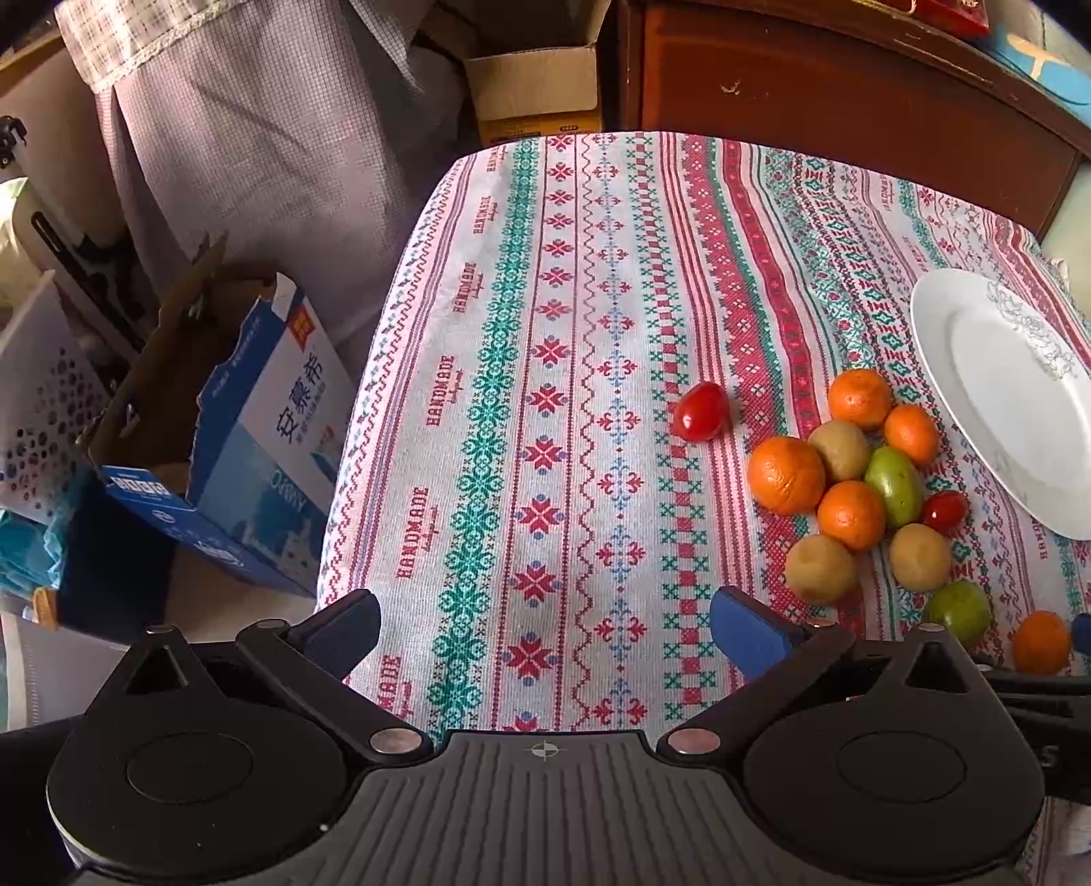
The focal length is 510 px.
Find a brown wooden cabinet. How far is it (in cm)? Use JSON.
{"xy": [819, 82], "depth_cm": 25.2}
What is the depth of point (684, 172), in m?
0.314
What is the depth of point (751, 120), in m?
0.296
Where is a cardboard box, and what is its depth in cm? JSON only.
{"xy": [539, 82], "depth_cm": 38.4}
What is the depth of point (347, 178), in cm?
39.2
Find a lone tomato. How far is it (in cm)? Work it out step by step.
Pixel: (701, 411)
Edges: (699, 382), (702, 442)
Apparent size = sqrt((702 - 699)^2 + (442 - 382)^2) = 60 px
Real size: about 2.6 cm
Depth = focal length * real size / apparent size = 510 * 2.6 / 60 = 22.1 cm
